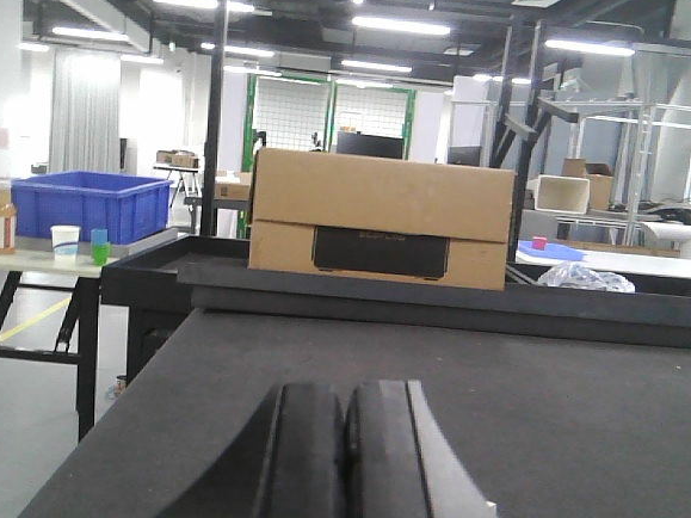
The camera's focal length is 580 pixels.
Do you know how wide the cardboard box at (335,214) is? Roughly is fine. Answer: 0.2 m.
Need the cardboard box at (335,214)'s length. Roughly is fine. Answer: 0.5 m.
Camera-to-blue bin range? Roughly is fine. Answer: 1.6 m.
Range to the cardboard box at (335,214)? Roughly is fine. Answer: 1.0 m.
